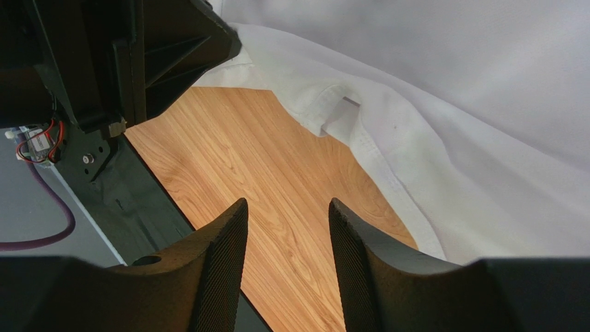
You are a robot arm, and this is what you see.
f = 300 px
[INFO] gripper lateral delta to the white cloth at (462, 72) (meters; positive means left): -0.098
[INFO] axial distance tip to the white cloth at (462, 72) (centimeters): 6.7
